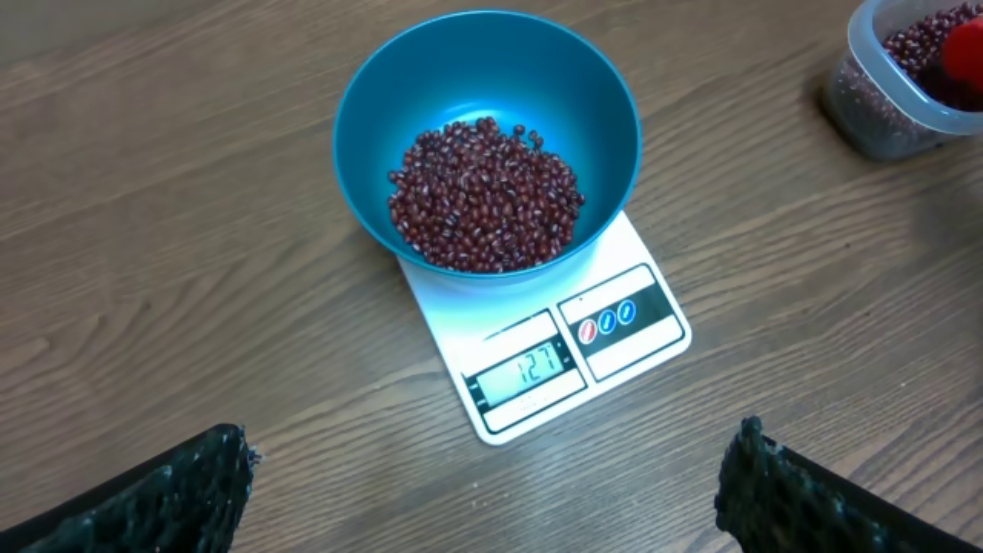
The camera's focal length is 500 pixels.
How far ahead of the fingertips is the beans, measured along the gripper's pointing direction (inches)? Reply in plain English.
In the pointing direction, the distance still to close between the jaws and the beans is 9.1 in.
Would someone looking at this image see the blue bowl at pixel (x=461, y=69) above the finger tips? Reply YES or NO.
YES.
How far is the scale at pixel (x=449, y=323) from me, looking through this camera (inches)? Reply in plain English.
Looking through the camera, the scale is about 12.6 in away.
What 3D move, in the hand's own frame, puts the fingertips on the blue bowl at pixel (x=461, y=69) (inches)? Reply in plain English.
In the end effector's own frame, reaching the blue bowl at pixel (x=461, y=69) takes a move of 0.8 in to the left, 2.0 in up and 11.1 in forward.
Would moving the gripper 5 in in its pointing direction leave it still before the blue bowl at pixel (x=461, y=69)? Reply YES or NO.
YES
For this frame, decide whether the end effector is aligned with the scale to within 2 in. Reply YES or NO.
NO
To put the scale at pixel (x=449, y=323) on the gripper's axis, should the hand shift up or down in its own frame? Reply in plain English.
For pointing at the scale at pixel (x=449, y=323), the required vertical shift in the tool frame is down.
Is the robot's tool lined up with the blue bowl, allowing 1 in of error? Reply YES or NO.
NO
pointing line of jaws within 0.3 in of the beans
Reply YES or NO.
NO
